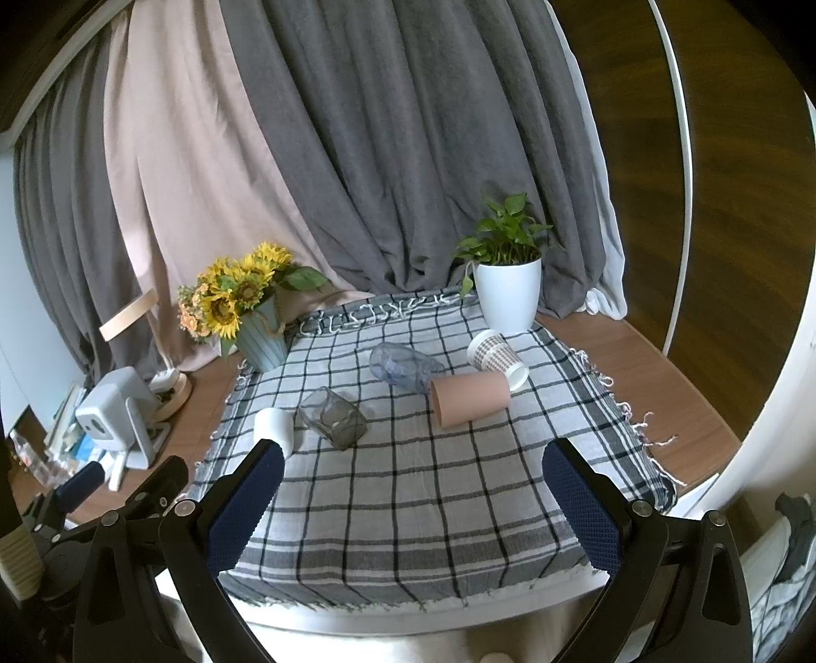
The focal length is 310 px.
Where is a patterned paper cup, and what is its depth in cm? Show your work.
Location: (488, 351)
Edge pixels: (474, 338), (521, 385)
Size in pixels = √((521 - 474)² + (385 - 338)²) = 66 px
True size ≈ 11.1 cm
Depth = focal length · true size / size in pixels = 310 · 11.1 / 66 = 52.1 cm
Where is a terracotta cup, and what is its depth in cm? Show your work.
Location: (460, 399)
Edge pixels: (466, 374), (476, 419)
Size in pixels = √((476 - 466)² + (419 - 374)²) = 46 px
True size ≈ 6.5 cm
Depth = focal length · true size / size in pixels = 310 · 6.5 / 46 = 43.8 cm
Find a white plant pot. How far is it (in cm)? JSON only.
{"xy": [508, 291], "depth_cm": 55.9}
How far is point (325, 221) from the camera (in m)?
0.652
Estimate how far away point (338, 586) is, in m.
0.281
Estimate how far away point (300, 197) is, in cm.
64.1
